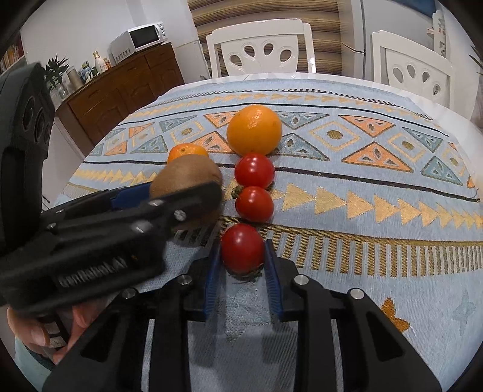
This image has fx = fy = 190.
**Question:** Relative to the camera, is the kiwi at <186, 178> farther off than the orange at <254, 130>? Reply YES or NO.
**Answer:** NO.

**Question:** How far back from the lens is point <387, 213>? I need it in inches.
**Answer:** 4.7 inches.

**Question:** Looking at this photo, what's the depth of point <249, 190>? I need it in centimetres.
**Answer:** 13.1 centimetres.

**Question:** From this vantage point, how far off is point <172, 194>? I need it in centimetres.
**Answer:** 9.2 centimetres.

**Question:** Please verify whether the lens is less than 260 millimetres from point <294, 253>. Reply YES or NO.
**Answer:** YES.

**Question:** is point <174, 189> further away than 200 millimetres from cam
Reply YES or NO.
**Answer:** NO.

